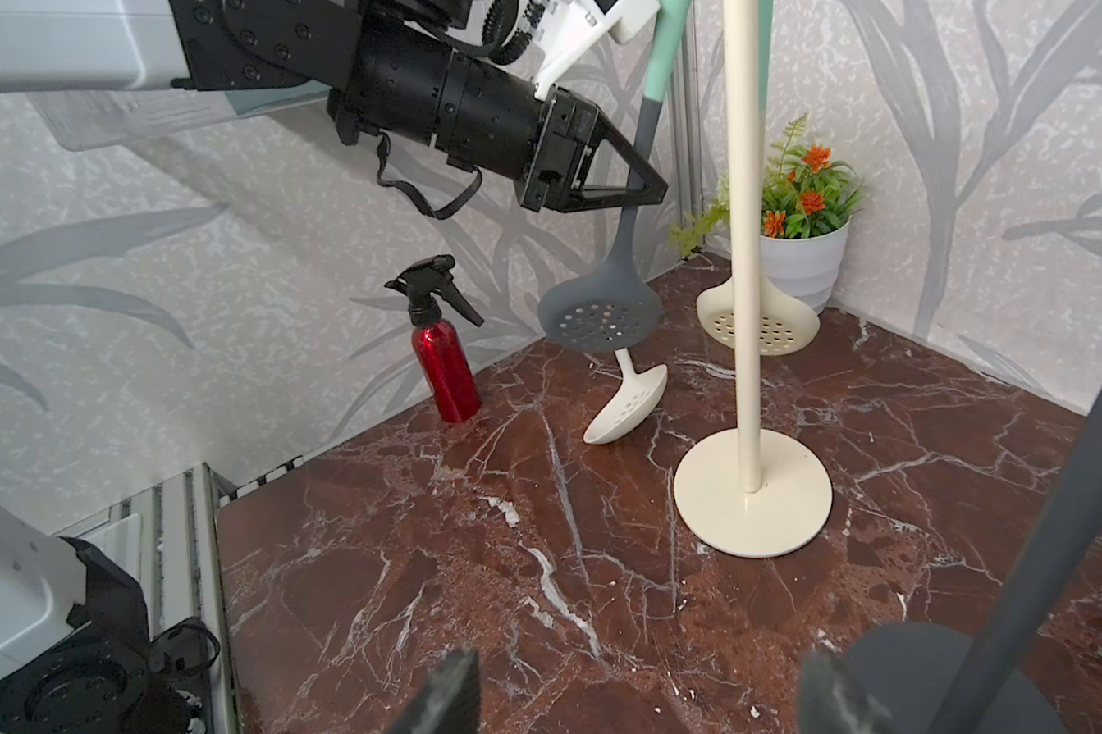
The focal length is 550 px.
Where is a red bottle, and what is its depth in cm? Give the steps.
Position in the image: (435, 343)
Edge pixels: (417, 263), (479, 407)
Size in the image = √((479 − 417)² + (407 − 263)²) = 157 px
Real size ≈ 17.3 cm
Depth = focal length × real size ÷ size in the image = 550 × 17.3 ÷ 157 = 60.6 cm
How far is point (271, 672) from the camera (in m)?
0.431
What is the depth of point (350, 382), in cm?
69.9
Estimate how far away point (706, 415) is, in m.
0.591
